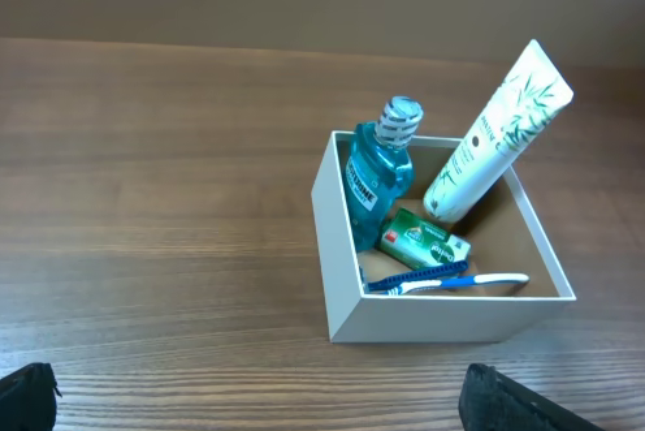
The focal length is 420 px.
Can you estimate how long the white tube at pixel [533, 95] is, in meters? Roughly 0.180m.
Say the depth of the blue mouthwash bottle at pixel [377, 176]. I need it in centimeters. Roughly 37.3cm.
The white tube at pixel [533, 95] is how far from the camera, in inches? Roughly 13.5in.
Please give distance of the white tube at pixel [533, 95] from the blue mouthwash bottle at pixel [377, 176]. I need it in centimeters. Roughly 13.9cm.
